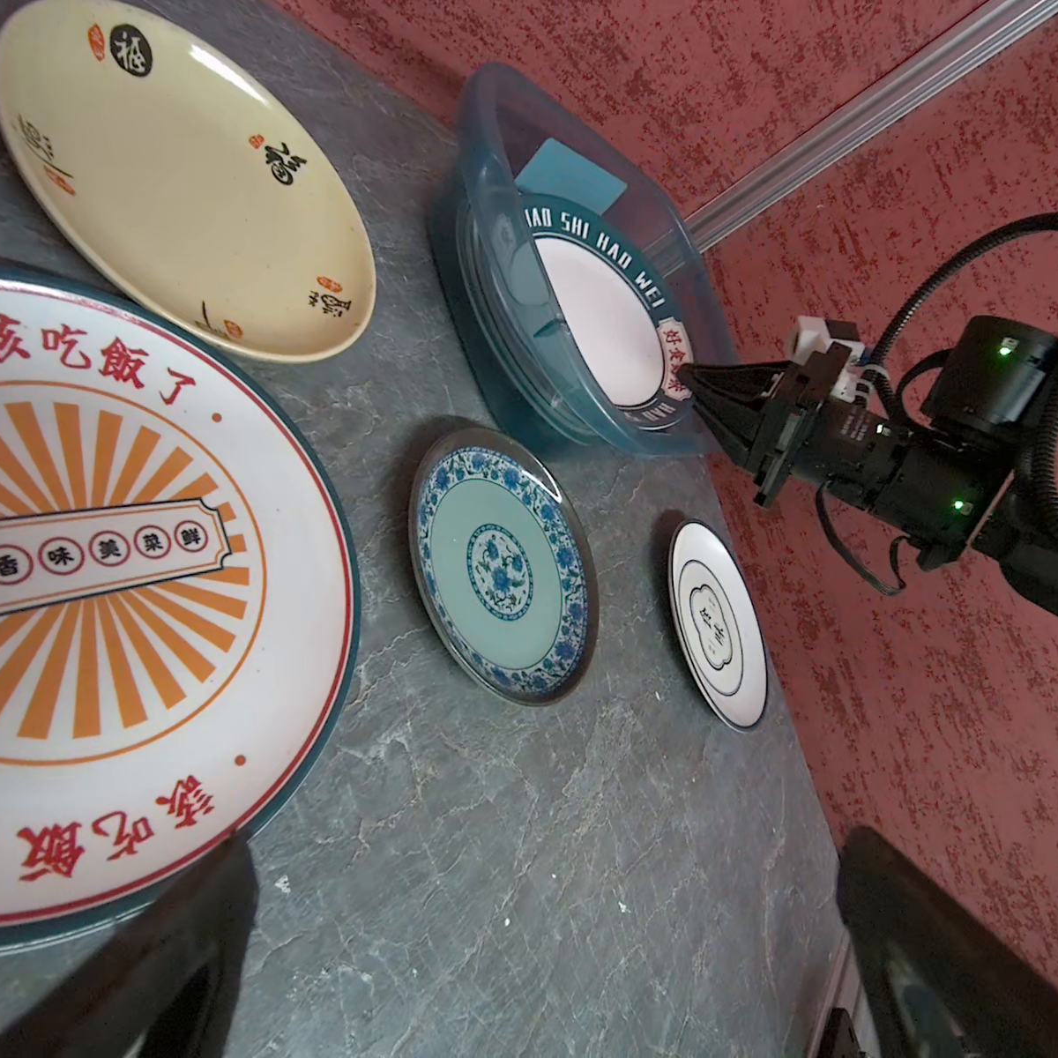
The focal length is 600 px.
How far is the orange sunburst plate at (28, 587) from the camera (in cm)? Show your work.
Actual size ≈ 17.7 cm
Edge pixels: (33, 282), (33, 942)
Size in pixels = 942 − 282 = 660 px
Depth = focal length × actual size / size in pixels = 600 × 17.7 / 660 = 16.1 cm
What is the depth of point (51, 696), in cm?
17.1
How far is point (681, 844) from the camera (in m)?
0.407
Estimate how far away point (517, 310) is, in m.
0.326
